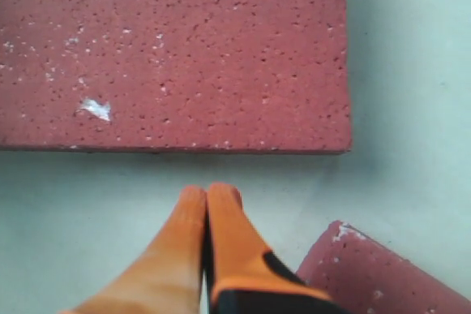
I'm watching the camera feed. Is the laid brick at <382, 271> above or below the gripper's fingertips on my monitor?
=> Below.
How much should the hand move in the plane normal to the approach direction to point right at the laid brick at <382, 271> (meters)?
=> 0.069 m right, 0.045 m down.
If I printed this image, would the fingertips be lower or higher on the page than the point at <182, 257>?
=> Higher.
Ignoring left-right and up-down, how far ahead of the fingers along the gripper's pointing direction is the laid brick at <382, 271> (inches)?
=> 1.0 in.
